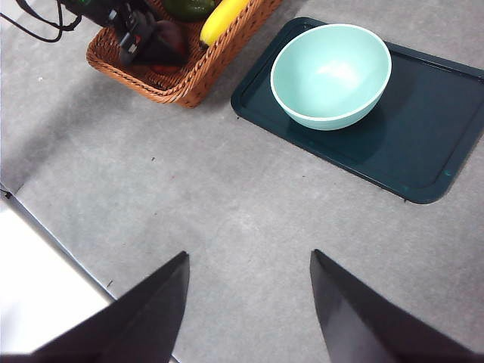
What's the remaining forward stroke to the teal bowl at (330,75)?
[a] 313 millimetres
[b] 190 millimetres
a
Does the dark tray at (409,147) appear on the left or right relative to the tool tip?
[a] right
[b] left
a
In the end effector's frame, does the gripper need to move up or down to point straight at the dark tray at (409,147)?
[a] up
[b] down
b
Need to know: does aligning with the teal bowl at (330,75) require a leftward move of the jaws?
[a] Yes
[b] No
b
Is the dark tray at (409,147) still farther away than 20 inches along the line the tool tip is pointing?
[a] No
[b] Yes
a
